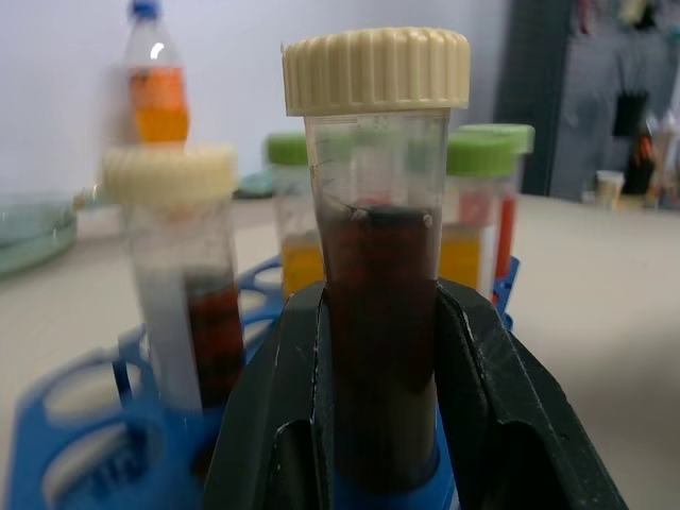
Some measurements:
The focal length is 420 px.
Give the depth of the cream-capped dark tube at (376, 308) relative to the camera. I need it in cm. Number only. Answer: 7.9
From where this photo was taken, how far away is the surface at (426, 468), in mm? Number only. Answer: 95
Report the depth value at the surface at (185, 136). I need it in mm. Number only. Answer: 521
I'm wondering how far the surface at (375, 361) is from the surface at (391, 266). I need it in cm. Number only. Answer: 2.0
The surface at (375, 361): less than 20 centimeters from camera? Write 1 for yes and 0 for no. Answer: 1
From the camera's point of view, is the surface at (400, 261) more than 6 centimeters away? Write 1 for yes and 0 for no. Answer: 1
